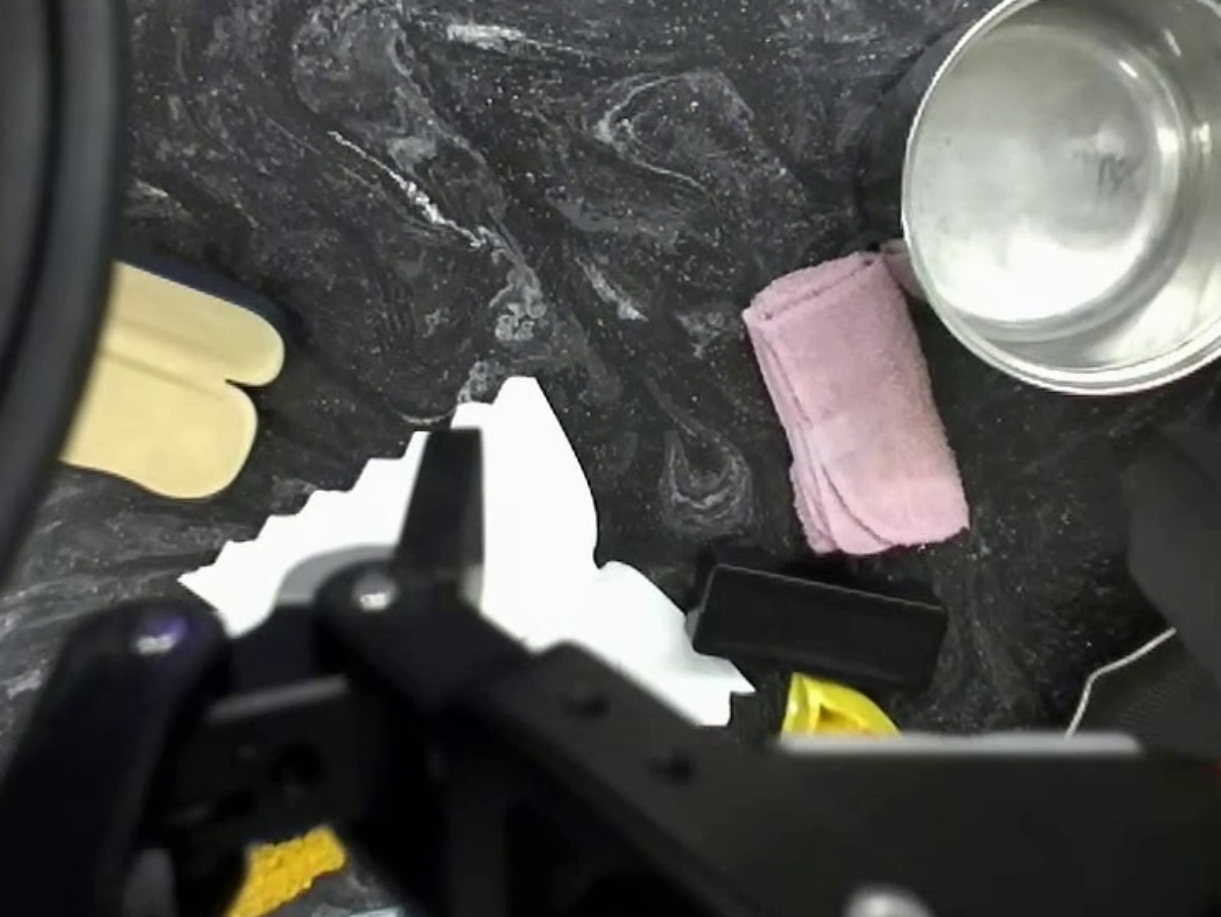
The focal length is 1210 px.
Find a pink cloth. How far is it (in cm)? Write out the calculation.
Pixel: (830, 330)
Edge pixels: (814, 267), (894, 548)
Size in the image = √((894 - 814)² + (548 - 267)²) = 292 px
Physical size ≈ 14.4 cm
Depth = focal length · physical size / size in the image = 1210 · 14.4 / 292 = 59.7 cm
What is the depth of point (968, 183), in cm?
58.6
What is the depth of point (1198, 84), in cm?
54.4
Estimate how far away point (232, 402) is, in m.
0.58
